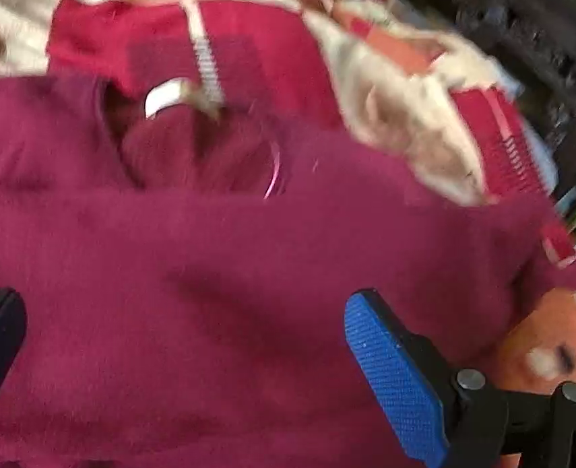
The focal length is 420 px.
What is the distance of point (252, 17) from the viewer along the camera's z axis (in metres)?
0.35

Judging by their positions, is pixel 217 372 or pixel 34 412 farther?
pixel 217 372

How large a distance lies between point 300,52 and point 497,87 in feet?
1.28

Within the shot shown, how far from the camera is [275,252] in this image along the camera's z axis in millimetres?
200

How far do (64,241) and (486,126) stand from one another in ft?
1.82

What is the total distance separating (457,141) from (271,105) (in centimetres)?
29.5

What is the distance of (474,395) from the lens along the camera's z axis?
3.03 inches

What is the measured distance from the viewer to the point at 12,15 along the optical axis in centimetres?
24.0

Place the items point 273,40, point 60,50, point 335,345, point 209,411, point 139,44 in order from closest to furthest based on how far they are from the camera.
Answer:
1. point 209,411
2. point 335,345
3. point 60,50
4. point 139,44
5. point 273,40

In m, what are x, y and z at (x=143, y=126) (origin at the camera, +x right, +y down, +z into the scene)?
(-0.076, -0.057, 0.203)

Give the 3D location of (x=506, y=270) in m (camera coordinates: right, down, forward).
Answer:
(0.153, 0.029, 0.259)

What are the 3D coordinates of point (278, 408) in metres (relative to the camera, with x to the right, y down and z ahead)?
(-0.001, 0.076, 0.170)

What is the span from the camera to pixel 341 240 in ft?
0.69

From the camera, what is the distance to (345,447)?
17.3 centimetres

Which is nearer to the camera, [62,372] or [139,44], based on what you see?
[62,372]

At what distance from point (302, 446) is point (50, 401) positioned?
0.350 feet

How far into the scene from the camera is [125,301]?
0.547ft

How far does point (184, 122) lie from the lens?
211 millimetres

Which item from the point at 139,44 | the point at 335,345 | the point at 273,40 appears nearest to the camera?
the point at 335,345

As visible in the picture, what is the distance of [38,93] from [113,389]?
0.496 ft

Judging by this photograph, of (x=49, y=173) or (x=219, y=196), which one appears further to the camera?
(x=219, y=196)

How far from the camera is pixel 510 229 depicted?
10.61 inches
